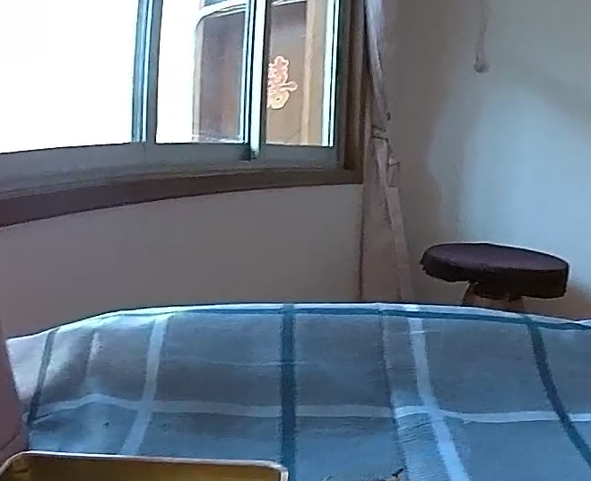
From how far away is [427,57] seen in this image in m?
2.624

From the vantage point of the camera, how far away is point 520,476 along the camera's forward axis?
0.295m

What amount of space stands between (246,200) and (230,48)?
55.4cm

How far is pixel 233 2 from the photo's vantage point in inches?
72.37

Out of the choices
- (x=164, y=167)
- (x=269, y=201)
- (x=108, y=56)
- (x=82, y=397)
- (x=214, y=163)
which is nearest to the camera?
(x=82, y=397)

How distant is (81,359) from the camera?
0.416 metres

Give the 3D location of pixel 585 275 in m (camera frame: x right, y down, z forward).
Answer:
(1.361, 0.118, 2.361)

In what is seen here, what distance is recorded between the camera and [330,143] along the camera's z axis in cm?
244.3

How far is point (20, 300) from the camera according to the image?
43.79 inches

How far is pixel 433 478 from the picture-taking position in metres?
0.297

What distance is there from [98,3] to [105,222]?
609 millimetres

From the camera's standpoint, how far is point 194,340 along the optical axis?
0.423 m

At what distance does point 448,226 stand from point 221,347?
2411 mm

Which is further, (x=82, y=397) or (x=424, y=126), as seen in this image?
(x=424, y=126)

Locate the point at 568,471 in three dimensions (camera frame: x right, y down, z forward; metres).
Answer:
(0.175, 0.143, 0.299)

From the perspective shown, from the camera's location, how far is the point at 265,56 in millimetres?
1931

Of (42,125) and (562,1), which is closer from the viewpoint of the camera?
(42,125)

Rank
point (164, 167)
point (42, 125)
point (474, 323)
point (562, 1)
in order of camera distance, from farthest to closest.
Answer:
point (562, 1) → point (164, 167) → point (42, 125) → point (474, 323)

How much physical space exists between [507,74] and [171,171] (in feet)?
5.646

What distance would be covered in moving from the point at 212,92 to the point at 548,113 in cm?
154.6

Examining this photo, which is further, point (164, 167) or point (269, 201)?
point (269, 201)

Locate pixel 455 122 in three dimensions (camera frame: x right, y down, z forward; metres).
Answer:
(0.758, -0.605, 2.606)

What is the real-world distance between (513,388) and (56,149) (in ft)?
3.896
